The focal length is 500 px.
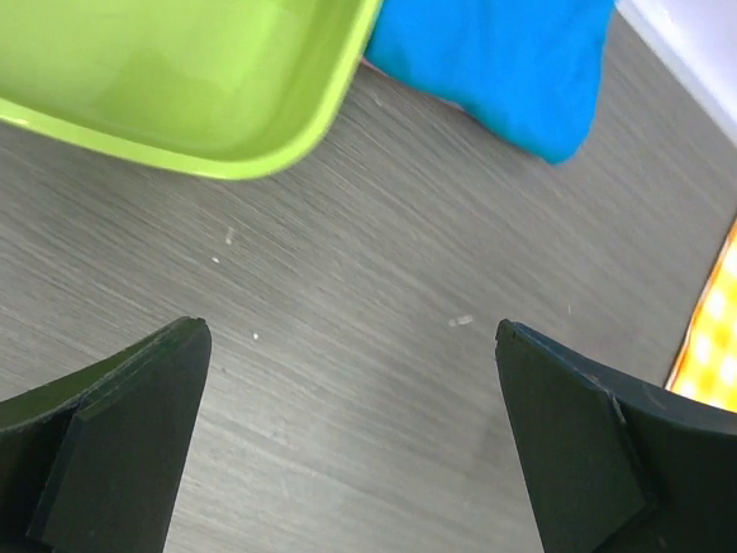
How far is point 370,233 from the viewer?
1.169 ft

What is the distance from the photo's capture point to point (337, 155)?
34.6 centimetres

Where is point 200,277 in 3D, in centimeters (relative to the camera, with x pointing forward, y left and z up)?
(31.1, 10.5, -0.1)

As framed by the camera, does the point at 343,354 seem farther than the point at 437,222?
No

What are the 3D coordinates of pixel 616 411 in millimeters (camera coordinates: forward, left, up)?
(83, -41, -23)

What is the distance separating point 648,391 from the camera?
9.1cm

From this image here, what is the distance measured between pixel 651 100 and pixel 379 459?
1.353 feet

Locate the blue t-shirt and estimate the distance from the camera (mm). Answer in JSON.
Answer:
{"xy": [502, 42], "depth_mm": 322}

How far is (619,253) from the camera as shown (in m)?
0.46

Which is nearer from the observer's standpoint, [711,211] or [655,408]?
[655,408]

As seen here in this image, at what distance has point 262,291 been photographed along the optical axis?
0.33m

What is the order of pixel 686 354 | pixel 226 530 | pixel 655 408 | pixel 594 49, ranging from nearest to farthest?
pixel 655 408 → pixel 226 530 → pixel 594 49 → pixel 686 354

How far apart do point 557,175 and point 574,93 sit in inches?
3.13

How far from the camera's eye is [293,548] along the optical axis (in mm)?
337

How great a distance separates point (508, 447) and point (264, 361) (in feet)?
0.71

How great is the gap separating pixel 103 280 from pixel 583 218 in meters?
0.38

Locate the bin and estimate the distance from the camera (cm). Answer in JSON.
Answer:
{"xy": [174, 68], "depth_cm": 30.1}

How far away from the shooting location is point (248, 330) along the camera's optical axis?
32.3 centimetres

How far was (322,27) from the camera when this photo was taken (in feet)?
1.03
